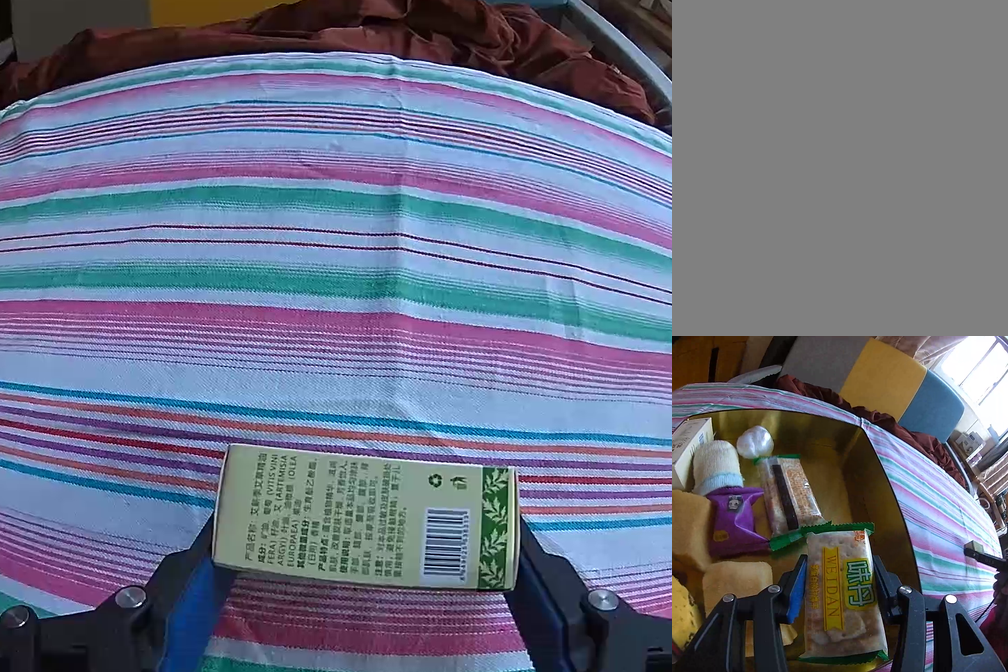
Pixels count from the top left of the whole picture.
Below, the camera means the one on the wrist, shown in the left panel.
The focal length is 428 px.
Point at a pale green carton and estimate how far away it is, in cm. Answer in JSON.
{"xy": [365, 524], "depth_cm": 9.3}
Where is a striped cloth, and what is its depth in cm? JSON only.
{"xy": [375, 260], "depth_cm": 15.8}
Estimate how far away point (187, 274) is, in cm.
15.0
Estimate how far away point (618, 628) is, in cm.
6.3
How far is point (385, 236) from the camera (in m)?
0.162
